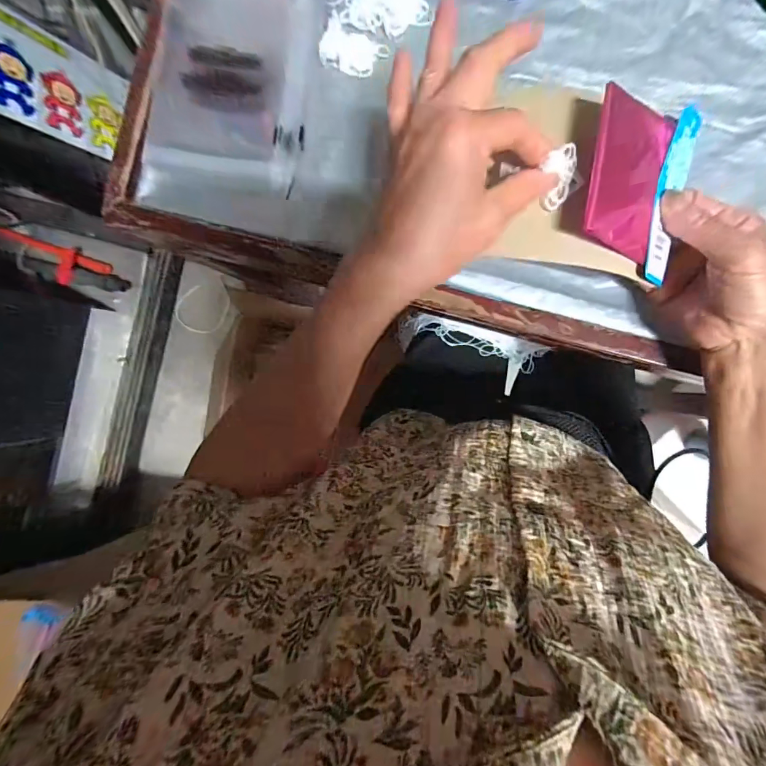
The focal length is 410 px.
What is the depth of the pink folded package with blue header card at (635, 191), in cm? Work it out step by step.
Edges: (690, 106), (648, 284)
True size ≈ 12.0 cm
Size in pixels = √((690 - 648)² + (284 - 106)²) = 183 px
Depth = focal length · true size / size in pixels = 410 · 12.0 / 183 = 26.9 cm
